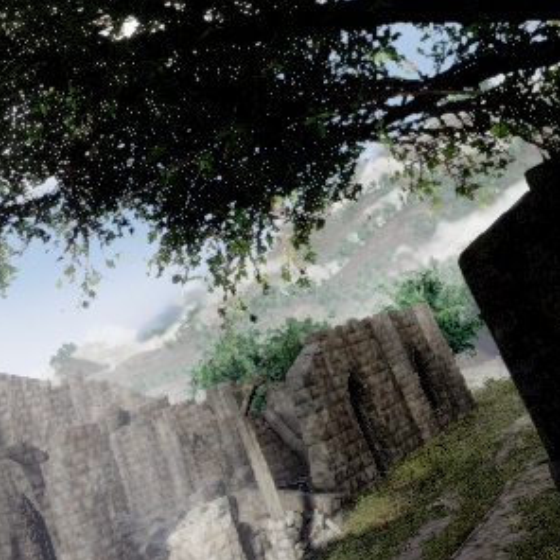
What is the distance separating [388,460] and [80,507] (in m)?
12.3

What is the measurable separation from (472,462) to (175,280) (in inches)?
660

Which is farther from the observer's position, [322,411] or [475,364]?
[475,364]

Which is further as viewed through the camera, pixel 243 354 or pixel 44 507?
pixel 243 354

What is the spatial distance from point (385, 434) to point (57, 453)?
1286 cm

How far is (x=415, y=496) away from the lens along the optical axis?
61.9 ft

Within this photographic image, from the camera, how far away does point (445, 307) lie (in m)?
37.5

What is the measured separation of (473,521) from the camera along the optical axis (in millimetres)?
13894

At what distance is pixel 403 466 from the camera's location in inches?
879

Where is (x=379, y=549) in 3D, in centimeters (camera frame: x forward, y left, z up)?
(1469, -216, -614)

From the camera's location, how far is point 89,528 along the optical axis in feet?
59.7

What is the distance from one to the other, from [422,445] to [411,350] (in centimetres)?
477

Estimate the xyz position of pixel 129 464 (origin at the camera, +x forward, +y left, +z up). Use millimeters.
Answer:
(37971, 9612, -11590)

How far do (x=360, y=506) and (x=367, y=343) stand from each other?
923 cm

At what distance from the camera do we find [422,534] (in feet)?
47.9

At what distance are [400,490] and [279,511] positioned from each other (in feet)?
19.9

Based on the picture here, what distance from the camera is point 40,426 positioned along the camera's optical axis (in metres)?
35.1

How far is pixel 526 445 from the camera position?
19.8 m

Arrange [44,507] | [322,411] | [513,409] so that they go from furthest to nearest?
[513,409] > [322,411] > [44,507]

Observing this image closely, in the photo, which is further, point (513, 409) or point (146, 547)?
point (513, 409)

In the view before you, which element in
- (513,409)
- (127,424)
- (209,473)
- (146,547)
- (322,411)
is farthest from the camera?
(127,424)

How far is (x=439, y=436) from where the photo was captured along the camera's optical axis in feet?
91.2

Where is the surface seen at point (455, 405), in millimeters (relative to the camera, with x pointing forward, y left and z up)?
(31227, -8268, -6069)
